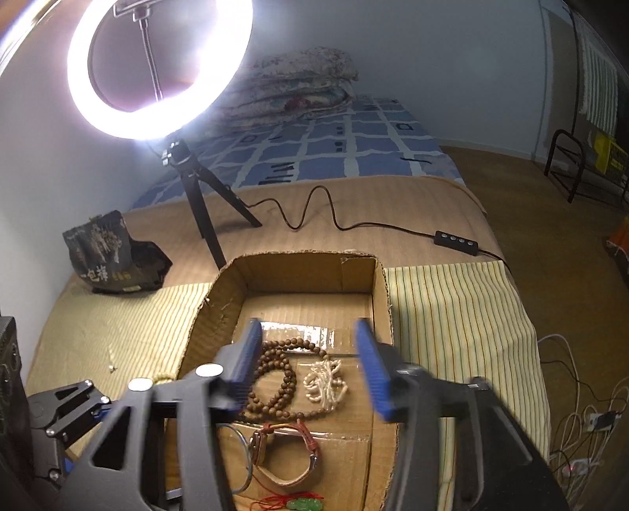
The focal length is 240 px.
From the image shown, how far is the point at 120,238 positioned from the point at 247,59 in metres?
0.927

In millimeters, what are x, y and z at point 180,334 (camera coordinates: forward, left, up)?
(276, 170, -96)

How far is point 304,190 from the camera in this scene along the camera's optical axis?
462 millimetres

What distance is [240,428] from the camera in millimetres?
185

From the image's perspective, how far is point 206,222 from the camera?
0.312m

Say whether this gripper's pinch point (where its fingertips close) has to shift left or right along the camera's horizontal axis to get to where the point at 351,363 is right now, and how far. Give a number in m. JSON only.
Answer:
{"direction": "right", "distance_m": 0.040}

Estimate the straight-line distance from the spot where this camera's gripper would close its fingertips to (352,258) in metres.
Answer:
0.123

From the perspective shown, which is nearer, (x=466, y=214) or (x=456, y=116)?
(x=466, y=214)

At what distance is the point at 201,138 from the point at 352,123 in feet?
2.355

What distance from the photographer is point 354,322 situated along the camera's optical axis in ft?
0.805

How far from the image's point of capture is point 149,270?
32.1 cm

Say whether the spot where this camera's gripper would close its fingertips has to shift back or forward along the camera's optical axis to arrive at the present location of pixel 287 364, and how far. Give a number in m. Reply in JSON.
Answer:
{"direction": "forward", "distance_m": 0.088}

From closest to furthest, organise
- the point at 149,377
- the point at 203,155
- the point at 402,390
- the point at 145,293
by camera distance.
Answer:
the point at 402,390, the point at 149,377, the point at 145,293, the point at 203,155

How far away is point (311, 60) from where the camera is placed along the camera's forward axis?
689 millimetres

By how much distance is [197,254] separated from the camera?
38.7 centimetres

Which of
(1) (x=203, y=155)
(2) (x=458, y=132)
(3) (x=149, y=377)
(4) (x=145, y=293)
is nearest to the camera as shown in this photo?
(3) (x=149, y=377)

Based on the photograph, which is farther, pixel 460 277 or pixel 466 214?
pixel 466 214

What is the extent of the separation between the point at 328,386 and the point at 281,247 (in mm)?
219

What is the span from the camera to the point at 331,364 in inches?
8.46

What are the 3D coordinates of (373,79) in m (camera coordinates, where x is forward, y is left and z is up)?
(1.071, -0.369, 1.046)

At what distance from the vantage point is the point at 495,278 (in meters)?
0.244

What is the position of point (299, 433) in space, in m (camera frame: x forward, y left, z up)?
(0.177, 0.009, -0.153)

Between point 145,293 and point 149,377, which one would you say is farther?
point 145,293

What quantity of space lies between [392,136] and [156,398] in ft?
2.607

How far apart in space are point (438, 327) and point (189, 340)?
0.249 m

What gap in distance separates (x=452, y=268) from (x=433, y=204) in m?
0.150

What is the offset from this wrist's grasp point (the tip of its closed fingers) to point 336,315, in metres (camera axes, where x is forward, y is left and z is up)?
(0.126, -0.028, -0.022)
